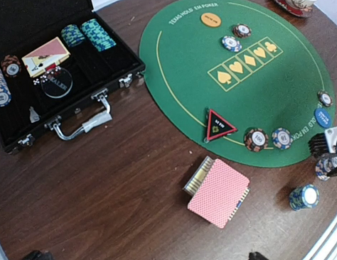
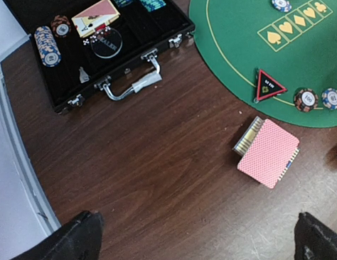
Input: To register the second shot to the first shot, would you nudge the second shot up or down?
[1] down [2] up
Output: 1
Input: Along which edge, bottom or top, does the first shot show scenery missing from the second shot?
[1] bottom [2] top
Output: 2
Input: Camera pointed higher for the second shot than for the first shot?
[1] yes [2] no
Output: 2
